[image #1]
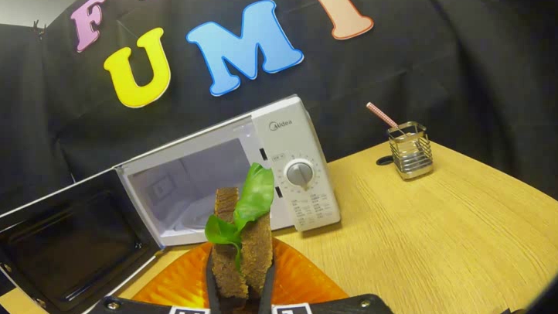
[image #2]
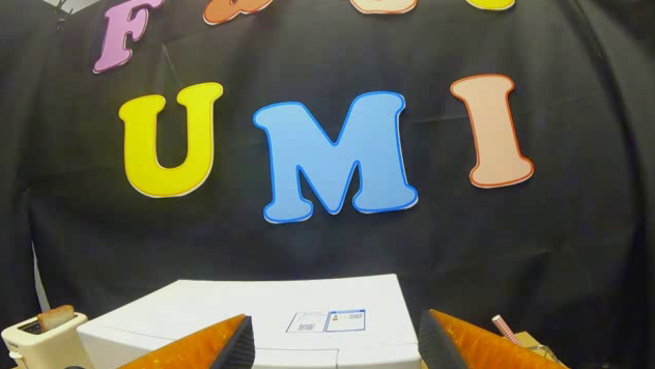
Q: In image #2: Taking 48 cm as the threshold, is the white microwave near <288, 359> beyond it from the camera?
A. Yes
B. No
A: B.
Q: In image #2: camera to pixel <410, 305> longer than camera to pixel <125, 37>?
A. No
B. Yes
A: A.
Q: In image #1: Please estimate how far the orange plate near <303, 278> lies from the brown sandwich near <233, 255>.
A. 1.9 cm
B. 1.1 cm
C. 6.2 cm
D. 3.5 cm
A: D.
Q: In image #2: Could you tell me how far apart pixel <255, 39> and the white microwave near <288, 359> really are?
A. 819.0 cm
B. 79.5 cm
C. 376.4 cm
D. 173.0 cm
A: B.
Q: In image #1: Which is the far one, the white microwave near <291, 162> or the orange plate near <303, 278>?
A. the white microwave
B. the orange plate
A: A.
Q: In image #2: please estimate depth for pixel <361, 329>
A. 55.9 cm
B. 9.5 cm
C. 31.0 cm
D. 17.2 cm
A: C.
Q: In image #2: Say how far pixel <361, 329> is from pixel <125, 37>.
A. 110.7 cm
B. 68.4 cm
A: A.
